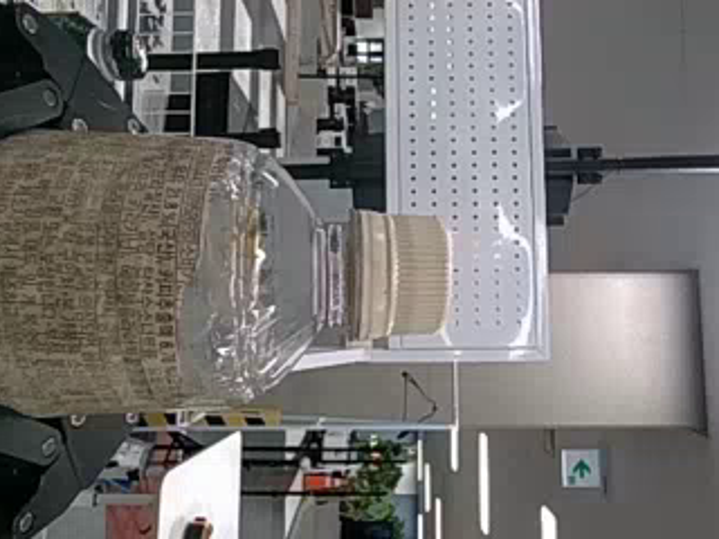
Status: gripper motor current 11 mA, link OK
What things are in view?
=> Bottle, black gripper fingers, white perforated panel, green exit sign, plant, ceiling lights
At what distance from the camera does the spot at [466, 254] appear? Use cm. Digits only.
=> 57.3
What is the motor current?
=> 11 mA
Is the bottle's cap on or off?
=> The cap is on the bottle.
What is the distance between the camera and the spot at [686, 414]? Use cm. Digits only.
=> 214.9
Depth comparison between the spot at [466, 281] and the spot at [140, 335]: which is farther?
=> spot at [466, 281]
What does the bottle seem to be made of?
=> Clear plastic
Estimate depth: the cream-capped bottle seen at [84, 275]. Use cm. Digits only.
=> 9.1
